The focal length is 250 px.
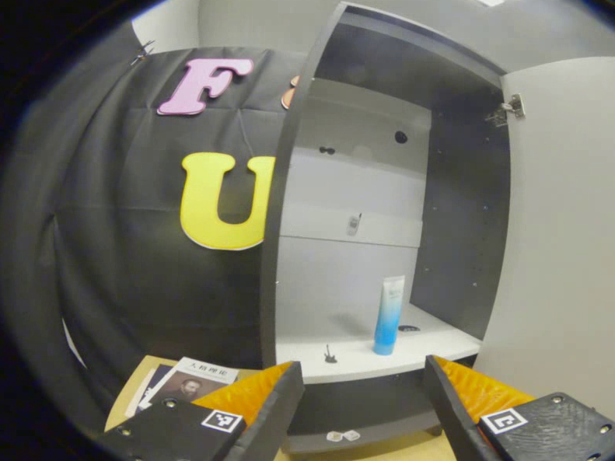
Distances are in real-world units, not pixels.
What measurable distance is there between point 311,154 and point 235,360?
72.6 cm

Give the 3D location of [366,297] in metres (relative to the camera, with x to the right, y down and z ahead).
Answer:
(0.137, 0.182, 0.560)

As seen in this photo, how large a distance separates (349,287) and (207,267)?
0.407 meters

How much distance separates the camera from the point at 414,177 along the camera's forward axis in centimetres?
57.3

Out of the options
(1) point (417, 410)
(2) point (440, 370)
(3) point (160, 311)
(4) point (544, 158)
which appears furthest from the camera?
(3) point (160, 311)

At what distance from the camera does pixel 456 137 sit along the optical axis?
1.547 feet

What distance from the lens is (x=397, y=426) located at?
0.307 metres

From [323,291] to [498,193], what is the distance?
1.427ft

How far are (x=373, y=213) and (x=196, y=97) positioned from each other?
771 mm

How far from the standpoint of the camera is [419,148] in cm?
57.5

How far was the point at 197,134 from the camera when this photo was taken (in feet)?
2.294

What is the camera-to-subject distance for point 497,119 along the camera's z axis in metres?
0.336

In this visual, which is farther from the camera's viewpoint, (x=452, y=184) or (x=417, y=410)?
(x=452, y=184)

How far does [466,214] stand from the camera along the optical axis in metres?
0.427

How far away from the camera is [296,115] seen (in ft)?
0.723

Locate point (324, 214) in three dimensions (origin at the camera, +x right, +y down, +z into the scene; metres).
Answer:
(0.036, -0.038, 0.540)

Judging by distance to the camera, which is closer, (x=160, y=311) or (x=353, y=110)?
(x=353, y=110)

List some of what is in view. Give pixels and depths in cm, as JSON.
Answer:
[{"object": "cabinet", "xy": [458, 220], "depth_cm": 45.0}]
